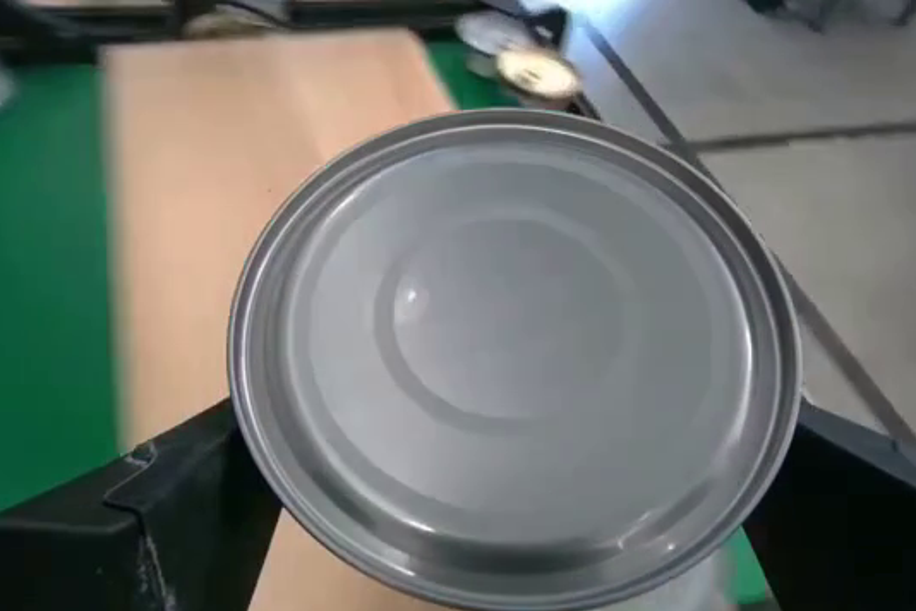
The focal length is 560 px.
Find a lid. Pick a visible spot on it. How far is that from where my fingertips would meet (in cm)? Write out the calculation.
Where the fingertips would meet: at (514, 404), depth ≈ 10.9 cm
Lid: at (515, 342), depth ≈ 8.5 cm
Forward = object depth - fingertip depth = 8.5 - 10.9 = -2.4 cm
Right of the fingertips ≈ -0.2 cm
Down from the fingertips ≈ -1.3 cm
Total distance = √(forward² + right² + down²) = √((-2.4)² + (-0.2)² + (-1.3)²) = 2.7 cm
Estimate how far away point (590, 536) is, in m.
0.075
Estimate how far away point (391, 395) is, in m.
0.083
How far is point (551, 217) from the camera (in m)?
0.089
